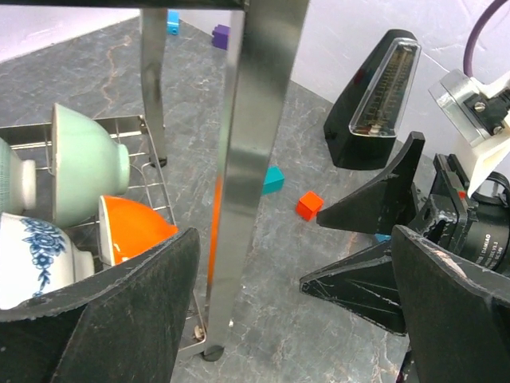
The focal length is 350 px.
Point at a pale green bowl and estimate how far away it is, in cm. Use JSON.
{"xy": [90, 163], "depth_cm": 30.3}
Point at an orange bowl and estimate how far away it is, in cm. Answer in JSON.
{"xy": [135, 227], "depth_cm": 25.5}
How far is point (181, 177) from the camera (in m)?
0.466
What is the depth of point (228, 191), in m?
0.150
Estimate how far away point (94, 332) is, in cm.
7.2
